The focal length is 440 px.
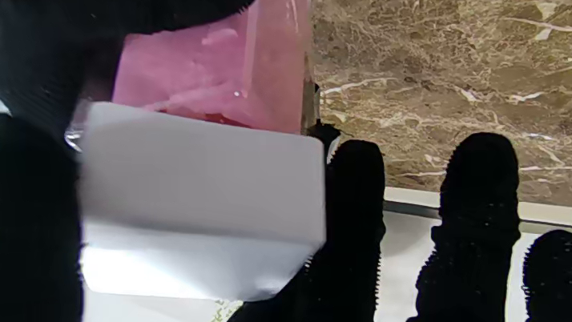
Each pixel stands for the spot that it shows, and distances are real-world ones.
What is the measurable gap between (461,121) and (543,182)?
0.444 ft

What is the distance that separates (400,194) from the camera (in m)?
0.643

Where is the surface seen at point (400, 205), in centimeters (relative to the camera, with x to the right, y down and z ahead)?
(17.8, 7.0, 67.9)

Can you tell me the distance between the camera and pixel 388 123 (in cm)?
51.1

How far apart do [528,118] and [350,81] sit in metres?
0.178

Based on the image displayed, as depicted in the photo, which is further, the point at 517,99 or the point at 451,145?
the point at 451,145

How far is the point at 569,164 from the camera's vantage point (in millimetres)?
462

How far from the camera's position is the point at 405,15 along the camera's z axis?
0.380 metres

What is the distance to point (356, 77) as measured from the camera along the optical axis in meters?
0.464

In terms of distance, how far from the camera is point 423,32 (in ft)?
1.275

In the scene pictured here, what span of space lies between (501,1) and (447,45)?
0.196 ft

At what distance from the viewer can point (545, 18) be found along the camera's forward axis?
1.107 feet

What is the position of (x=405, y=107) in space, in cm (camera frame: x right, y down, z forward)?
(13.0, -5.7, 48.0)

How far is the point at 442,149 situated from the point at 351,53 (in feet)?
0.569

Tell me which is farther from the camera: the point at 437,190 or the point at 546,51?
the point at 437,190

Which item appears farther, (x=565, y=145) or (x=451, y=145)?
(x=451, y=145)

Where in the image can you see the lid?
(198, 202)

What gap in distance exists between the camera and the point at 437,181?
58.3 cm

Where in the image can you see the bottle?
[218, 66]
